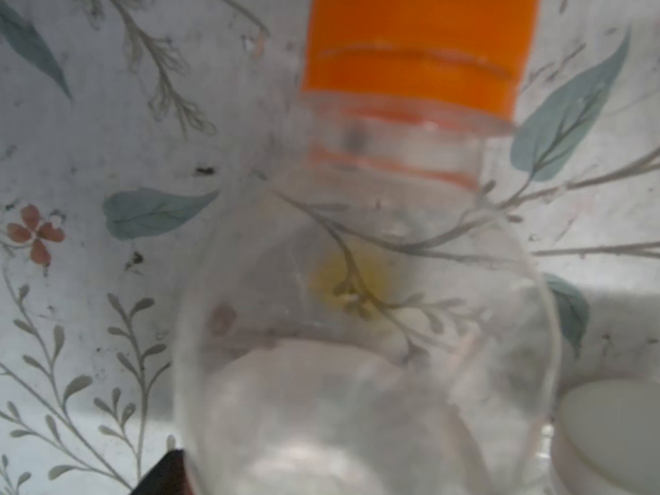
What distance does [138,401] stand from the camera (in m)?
0.106

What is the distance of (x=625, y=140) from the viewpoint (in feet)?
0.289

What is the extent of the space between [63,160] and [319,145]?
0.216 ft

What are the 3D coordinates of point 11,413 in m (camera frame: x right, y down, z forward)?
(-0.104, 0.051, 0.107)

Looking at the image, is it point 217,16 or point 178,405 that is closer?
point 217,16

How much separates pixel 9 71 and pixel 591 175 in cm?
14.1

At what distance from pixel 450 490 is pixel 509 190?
6.4cm

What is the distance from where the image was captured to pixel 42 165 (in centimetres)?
8.9

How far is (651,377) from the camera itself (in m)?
0.103

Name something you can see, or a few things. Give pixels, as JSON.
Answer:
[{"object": "clear orange-capped bottle", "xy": [364, 346]}]

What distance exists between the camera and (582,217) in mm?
92

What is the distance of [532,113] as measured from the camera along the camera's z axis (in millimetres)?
86

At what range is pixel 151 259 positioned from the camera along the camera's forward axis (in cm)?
9.5

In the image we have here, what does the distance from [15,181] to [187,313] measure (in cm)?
5.5

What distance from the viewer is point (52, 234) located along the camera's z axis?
93mm

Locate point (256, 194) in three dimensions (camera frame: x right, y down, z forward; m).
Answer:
(-0.019, -0.012, 0.091)
